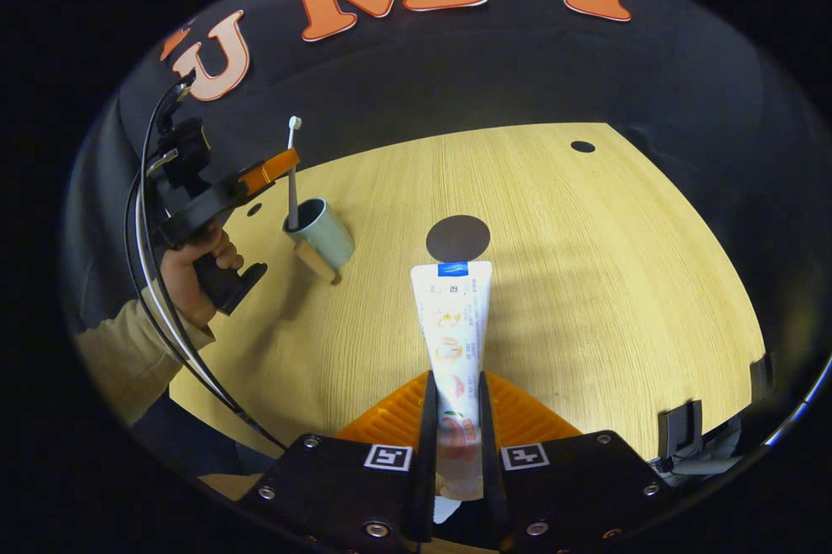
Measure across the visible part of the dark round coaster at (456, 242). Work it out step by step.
Physical size ≈ 8.7 cm
Edge pixels: (426, 240), (489, 237)
Size in pixels = √((489 − 426)² + (240 − 237)²) = 63 px
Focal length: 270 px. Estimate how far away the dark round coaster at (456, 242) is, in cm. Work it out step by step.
Distance from the camera = focal length × physical size / size in pixels = 270 × 8.7 / 63 = 37.3 cm
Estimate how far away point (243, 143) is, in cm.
46.4
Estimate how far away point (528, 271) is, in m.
0.317
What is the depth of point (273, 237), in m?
0.465
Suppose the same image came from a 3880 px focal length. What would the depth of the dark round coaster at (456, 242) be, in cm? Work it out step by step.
Distance from the camera = focal length × physical size / size in pixels = 3880 × 8.7 / 63 = 535.8 cm
